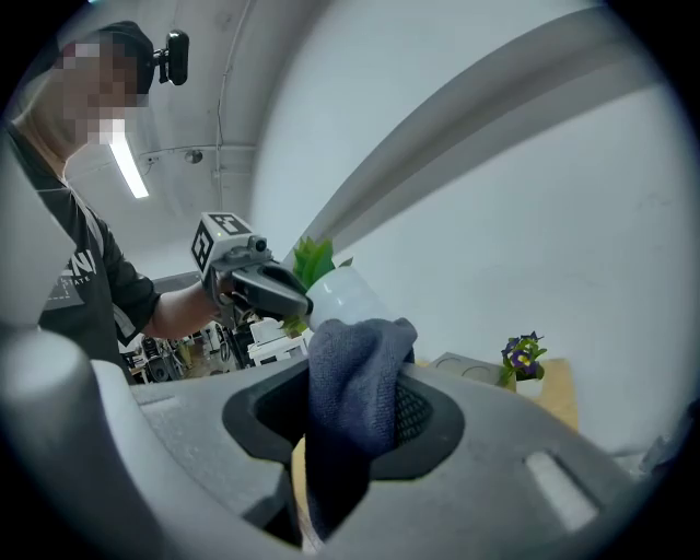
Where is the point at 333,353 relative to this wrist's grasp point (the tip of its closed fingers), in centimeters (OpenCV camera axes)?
(-0.1, -1.4, -2.8)

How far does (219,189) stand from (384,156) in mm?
2836

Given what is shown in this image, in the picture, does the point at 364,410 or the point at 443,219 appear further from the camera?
the point at 443,219

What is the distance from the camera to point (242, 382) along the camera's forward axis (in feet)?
0.19

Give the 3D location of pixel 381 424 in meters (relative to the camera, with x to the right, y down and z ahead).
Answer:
(0.017, 0.078, 0.069)

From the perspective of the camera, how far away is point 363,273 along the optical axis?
795mm

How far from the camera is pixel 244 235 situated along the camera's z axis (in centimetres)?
21.0

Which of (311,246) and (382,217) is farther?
(382,217)

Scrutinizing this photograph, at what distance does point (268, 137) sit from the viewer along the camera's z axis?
1.16m

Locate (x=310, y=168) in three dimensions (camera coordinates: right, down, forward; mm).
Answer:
(-183, -519, 704)

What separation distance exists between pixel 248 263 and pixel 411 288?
553 millimetres

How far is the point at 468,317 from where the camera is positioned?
1.489 ft

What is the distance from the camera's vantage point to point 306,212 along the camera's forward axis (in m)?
0.79

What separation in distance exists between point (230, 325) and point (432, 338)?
0.64m

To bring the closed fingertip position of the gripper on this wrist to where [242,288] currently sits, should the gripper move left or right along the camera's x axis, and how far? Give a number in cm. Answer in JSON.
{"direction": "left", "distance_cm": 12.7}

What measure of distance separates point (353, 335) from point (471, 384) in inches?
2.49

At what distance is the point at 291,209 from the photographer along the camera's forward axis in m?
0.94

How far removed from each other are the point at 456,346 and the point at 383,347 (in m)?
0.59

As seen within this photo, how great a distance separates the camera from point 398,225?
23.30 inches

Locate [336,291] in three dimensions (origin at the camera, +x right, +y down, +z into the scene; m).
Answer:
(-0.014, 0.017, 0.188)

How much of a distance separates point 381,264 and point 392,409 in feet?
2.14

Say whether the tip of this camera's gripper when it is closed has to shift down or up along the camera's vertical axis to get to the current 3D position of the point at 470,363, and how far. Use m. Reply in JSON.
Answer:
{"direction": "down", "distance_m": 0.227}

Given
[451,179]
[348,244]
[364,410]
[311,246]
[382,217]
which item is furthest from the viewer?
[348,244]

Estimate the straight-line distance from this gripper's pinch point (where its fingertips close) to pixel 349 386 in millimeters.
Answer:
28

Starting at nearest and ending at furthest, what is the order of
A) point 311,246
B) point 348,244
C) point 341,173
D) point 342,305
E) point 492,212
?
point 342,305
point 311,246
point 492,212
point 341,173
point 348,244

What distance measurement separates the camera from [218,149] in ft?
4.49
